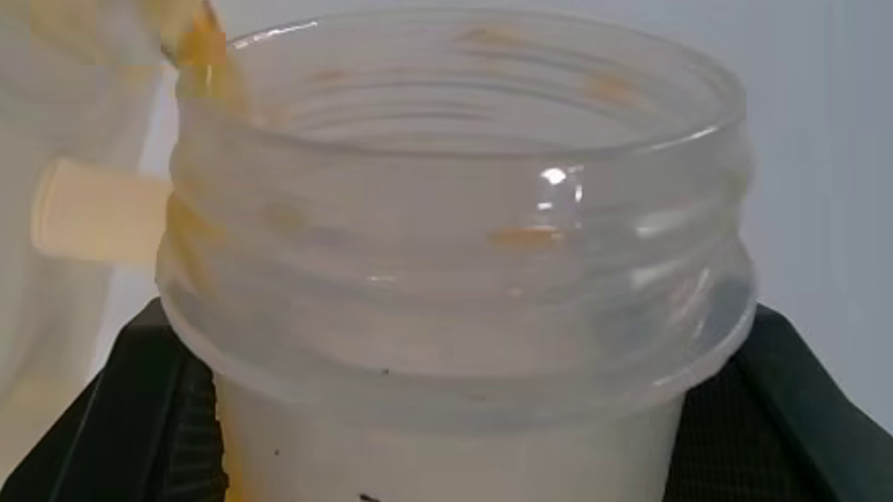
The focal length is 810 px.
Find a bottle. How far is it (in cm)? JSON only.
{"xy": [407, 486], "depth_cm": 7.2}
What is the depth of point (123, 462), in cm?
6.3
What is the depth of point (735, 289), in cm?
7.8
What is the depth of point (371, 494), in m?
0.074
